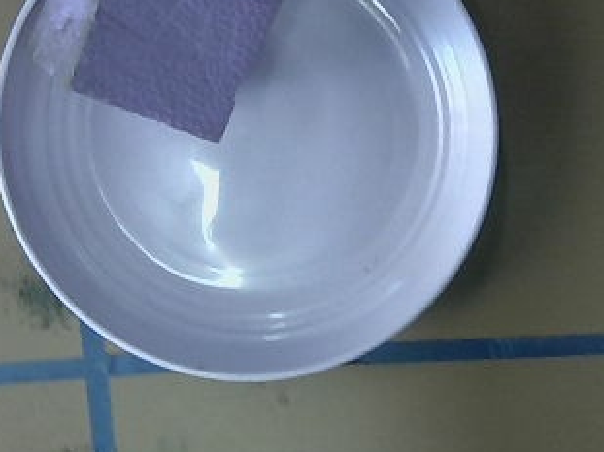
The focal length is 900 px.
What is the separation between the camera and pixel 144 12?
1.072 feet

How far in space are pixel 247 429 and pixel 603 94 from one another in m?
0.213

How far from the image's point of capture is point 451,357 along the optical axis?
0.395 meters

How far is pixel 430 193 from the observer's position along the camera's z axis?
0.372m

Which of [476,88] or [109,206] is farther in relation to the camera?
[109,206]

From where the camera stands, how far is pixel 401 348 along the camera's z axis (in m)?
0.395

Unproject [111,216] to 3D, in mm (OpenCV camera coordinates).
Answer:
(-81, -4, 385)

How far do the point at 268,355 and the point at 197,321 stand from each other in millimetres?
35

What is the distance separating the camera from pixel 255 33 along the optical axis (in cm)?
34.0

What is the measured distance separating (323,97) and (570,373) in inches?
6.39

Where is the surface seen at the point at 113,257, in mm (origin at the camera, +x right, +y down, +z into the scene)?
(-80, 13, 385)

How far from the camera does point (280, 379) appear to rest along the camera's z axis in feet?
1.316

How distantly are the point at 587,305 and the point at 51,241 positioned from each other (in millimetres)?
229

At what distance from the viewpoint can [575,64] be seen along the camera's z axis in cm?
36.7

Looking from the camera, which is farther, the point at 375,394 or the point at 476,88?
the point at 375,394

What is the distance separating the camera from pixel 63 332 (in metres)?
0.403

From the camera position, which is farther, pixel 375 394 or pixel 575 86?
pixel 375 394
